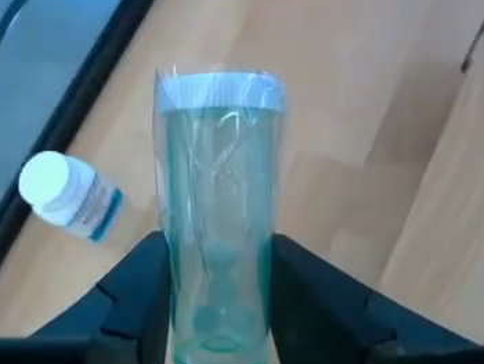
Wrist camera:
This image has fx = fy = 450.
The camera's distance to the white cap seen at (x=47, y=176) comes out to 0.30 metres.
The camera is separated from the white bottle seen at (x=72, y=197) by 0.30 metres.
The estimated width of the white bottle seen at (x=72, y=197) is 0.05 metres.
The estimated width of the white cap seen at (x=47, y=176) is 0.04 metres.
